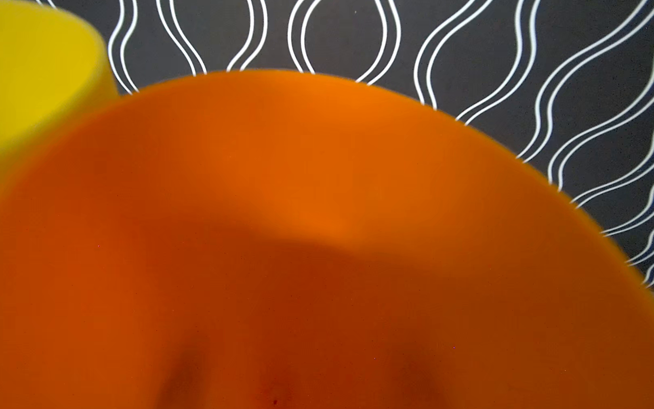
depth at the spot at (550, 66): 18.3 centimetres
depth at the spot at (527, 72): 18.6 centimetres
depth at the spot at (488, 8): 16.5 centimetres
depth at the spot at (455, 39): 17.6 centimetres
